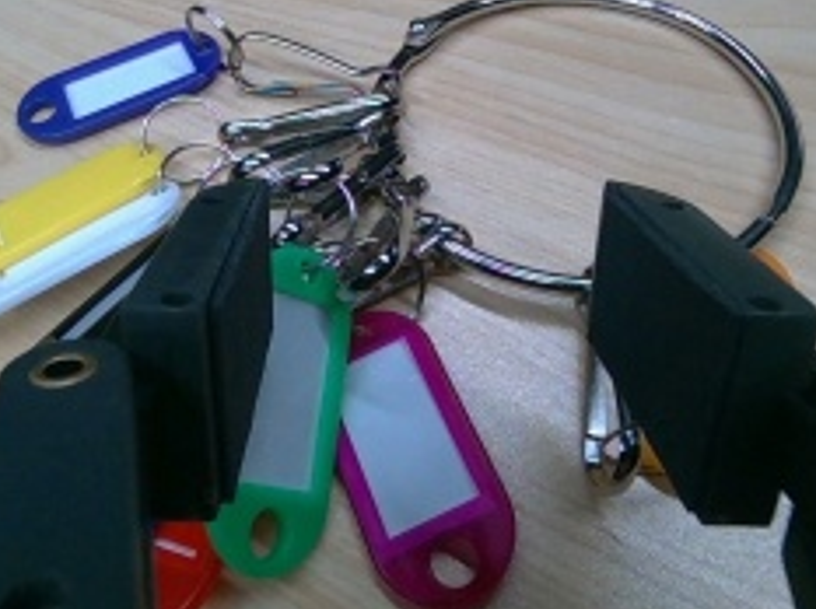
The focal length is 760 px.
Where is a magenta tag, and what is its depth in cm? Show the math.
Location: (429, 502)
Opposite edges: (353, 495), (475, 434)
Apparent size = √((475 − 353)² + (495 − 434)²) = 136 px
Actual size ≈ 2.1 cm
Depth = focal length × actual size ÷ apparent size = 760 × 2.1 ÷ 136 = 11.7 cm
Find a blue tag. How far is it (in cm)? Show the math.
Location: (117, 85)
Opposite edges: (19, 125), (219, 48)
Apparent size = √((219 − 19)² + (125 − 48)²) = 214 px
Actual size ≈ 4.7 cm
Depth = focal length × actual size ÷ apparent size = 760 × 4.7 ÷ 214 = 16.7 cm
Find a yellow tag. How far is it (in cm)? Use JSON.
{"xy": [117, 176], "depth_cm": 14.9}
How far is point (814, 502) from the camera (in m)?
0.068
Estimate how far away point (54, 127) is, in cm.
16.6
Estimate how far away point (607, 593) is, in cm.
10.8
